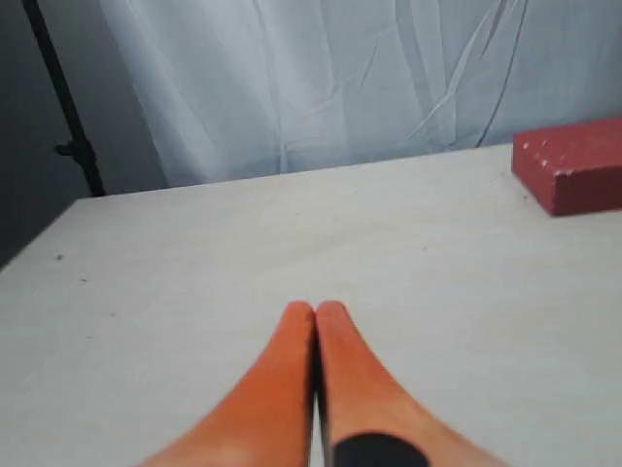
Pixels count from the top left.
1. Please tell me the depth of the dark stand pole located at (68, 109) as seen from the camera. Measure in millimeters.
Close to 728 mm.
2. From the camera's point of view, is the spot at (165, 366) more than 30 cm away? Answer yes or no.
Yes
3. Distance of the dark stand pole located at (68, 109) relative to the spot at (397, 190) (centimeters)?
I'd say 50.7 cm.
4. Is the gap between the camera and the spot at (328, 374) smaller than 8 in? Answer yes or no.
Yes
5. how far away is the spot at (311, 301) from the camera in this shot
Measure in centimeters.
Looks like 43.6 cm.
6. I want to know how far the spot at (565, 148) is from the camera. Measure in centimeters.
Maybe 52.2 cm.
